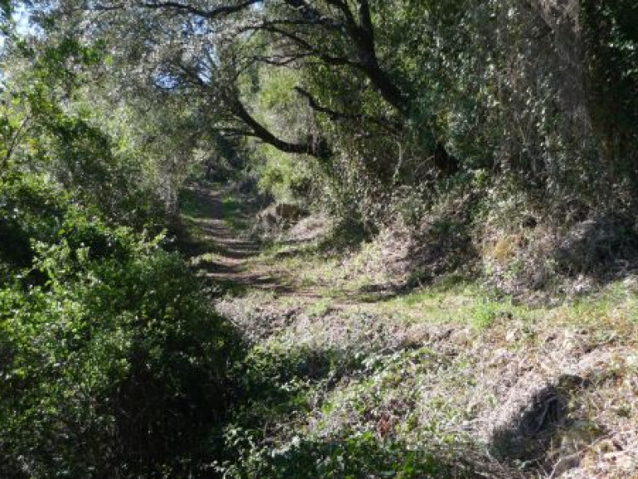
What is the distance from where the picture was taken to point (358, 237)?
647 inches

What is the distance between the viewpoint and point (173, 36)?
1322cm

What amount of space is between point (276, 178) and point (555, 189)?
15.6 m

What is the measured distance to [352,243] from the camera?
16.4 m

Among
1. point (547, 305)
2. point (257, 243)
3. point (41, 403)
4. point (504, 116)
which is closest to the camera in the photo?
point (41, 403)

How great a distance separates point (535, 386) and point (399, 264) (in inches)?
294

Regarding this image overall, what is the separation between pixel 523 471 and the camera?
5.08m

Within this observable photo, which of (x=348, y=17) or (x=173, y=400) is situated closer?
(x=173, y=400)

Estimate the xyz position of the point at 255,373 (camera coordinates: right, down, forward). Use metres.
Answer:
(-0.85, 1.80, 8.80)

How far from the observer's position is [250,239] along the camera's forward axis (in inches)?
959

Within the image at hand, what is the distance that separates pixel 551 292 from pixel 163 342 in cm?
509

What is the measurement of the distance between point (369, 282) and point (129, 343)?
6364 millimetres

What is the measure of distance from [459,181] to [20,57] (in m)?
8.02

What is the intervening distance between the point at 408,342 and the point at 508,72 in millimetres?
4161

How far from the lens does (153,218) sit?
18.0 m

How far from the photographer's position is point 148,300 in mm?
8553

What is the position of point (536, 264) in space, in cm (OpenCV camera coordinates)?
(310, 35, 929)

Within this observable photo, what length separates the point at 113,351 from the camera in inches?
284

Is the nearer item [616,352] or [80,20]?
[616,352]

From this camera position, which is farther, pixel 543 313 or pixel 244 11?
pixel 244 11

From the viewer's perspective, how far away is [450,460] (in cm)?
519

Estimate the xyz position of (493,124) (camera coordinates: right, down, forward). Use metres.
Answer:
(2.74, -1.80, 10.27)

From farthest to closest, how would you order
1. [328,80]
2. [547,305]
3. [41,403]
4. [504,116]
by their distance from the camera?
[328,80]
[504,116]
[547,305]
[41,403]
